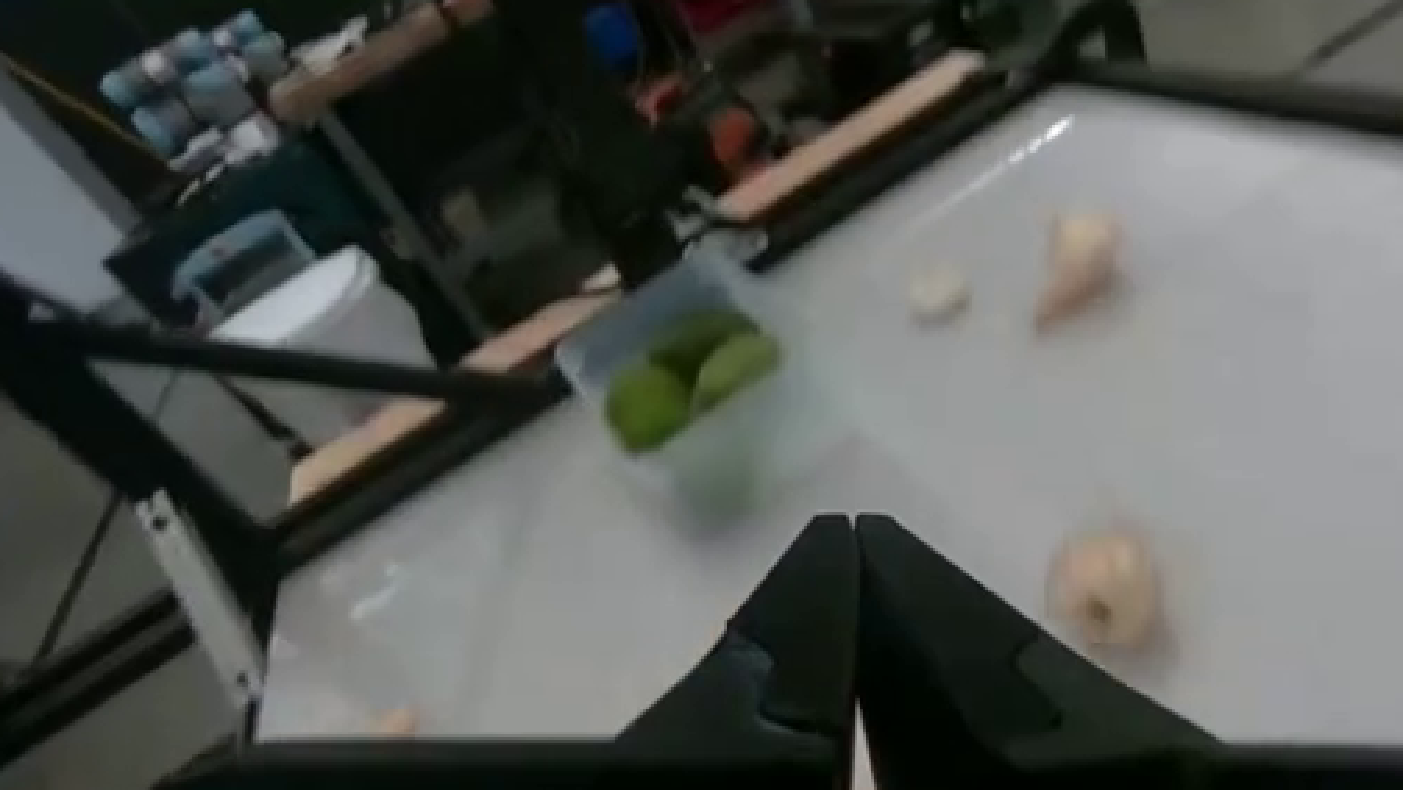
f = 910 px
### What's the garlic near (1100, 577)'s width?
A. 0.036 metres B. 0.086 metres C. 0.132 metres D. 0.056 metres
A

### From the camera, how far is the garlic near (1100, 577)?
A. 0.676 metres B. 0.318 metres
B

